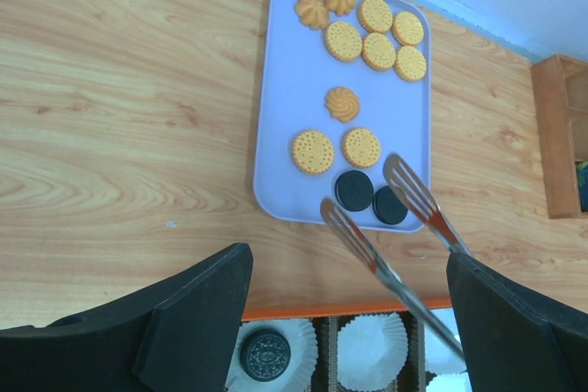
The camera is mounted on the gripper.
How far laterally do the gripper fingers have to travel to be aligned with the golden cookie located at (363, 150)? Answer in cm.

Right: 1.4 cm

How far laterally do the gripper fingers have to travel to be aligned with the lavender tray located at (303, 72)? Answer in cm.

Left: 5.5 cm

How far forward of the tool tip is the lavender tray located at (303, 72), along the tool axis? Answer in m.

Around 0.307 m

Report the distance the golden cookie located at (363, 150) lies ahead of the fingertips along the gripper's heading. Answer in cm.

Around 25.0 cm

